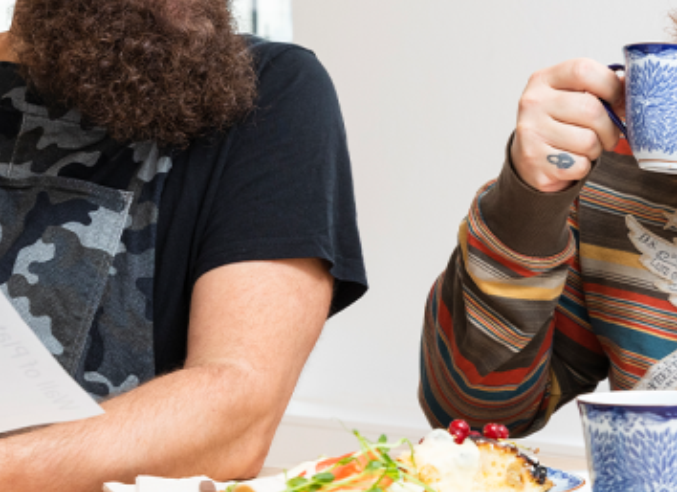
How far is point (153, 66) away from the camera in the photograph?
5.27ft

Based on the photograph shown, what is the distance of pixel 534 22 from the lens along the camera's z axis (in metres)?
2.67

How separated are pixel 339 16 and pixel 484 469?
200 cm

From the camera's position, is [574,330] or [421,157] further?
[421,157]

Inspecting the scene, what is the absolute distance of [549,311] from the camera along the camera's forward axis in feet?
4.91

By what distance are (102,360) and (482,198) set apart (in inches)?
17.0

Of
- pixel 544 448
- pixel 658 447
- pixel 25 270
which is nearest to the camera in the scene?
pixel 658 447

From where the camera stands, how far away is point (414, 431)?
2.82 metres

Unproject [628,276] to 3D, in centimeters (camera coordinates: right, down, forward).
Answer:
(32, 3, 156)

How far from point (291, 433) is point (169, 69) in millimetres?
1584

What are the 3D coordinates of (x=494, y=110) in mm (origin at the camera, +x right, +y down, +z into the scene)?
(303, -264, 2736)

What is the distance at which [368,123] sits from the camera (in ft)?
9.59

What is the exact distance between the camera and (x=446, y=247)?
2.81m

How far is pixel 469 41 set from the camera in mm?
2765

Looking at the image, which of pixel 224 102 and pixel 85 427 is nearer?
pixel 85 427

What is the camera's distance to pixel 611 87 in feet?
4.42

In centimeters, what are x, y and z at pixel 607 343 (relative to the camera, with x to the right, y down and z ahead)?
(30, 11, 159)

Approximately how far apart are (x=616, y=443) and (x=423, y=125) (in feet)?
6.40

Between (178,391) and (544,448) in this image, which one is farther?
(544,448)

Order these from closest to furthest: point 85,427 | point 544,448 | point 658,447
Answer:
point 658,447, point 85,427, point 544,448

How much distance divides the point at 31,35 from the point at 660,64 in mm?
843

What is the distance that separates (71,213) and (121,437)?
356mm

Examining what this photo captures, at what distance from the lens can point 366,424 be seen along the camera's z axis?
116 inches
